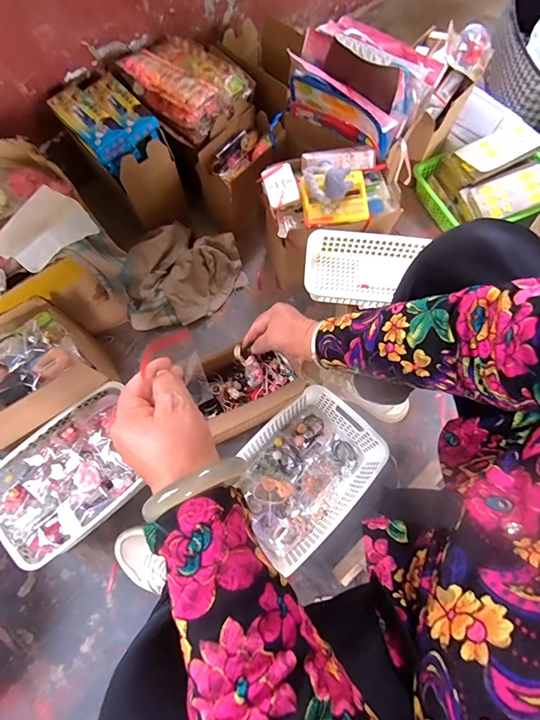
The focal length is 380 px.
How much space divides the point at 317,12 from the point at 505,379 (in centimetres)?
140.6

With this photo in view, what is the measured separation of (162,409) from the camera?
0.259 meters

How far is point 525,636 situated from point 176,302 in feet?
2.562

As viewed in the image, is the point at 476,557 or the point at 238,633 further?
the point at 476,557

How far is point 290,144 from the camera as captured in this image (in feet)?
2.656

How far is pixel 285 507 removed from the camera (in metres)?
0.707

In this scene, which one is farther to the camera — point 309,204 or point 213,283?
point 213,283

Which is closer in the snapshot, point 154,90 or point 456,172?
point 154,90

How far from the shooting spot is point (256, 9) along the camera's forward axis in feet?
3.347

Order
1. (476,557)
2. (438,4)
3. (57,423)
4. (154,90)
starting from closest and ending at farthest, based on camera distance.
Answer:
(476,557), (57,423), (154,90), (438,4)

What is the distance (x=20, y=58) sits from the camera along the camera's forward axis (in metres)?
0.729

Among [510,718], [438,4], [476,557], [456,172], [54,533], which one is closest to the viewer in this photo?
[510,718]

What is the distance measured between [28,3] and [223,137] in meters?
0.400

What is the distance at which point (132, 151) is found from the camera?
30.20 inches

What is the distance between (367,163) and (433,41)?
18.50 inches

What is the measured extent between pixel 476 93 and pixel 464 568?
1240 mm

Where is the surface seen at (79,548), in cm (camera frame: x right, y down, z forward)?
(-35.0, 34.6, 69.5)

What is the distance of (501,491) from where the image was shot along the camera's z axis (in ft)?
0.839

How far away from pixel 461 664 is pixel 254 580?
119 mm

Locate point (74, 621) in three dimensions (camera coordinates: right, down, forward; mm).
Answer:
(-342, 458, 662)

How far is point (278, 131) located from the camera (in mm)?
842

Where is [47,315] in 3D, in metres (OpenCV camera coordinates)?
(-0.376, -0.076, 0.638)

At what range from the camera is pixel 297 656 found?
0.223 m
